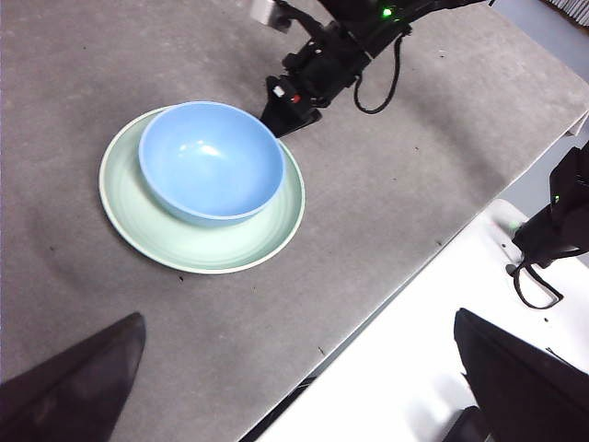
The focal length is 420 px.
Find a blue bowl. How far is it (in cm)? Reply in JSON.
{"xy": [212, 163], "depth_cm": 49.2}
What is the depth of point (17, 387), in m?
0.08
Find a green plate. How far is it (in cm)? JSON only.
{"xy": [187, 248], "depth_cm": 43.7}
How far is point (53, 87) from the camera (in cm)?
50.2
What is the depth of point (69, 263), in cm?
40.0
